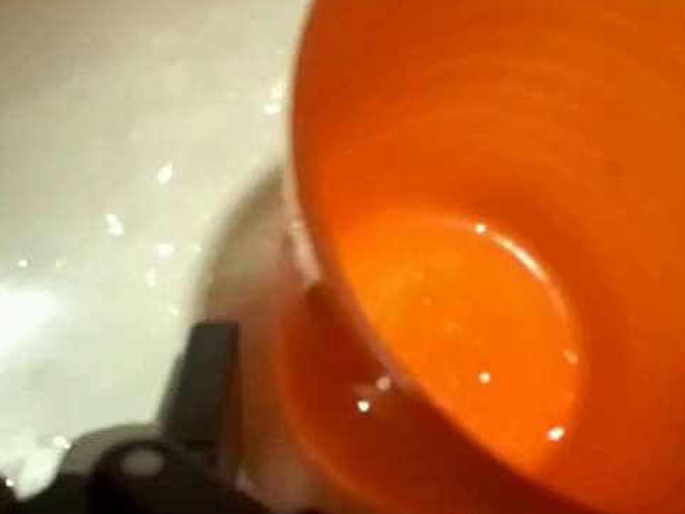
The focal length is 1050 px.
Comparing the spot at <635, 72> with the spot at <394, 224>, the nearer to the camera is the spot at <635, 72>.
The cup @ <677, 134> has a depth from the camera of 0.141 meters.
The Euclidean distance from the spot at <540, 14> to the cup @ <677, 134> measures 0.026 meters.
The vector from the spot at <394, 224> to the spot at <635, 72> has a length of 0.051 meters.
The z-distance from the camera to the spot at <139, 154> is 0.177 meters.
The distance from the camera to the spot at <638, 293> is 0.161 meters.
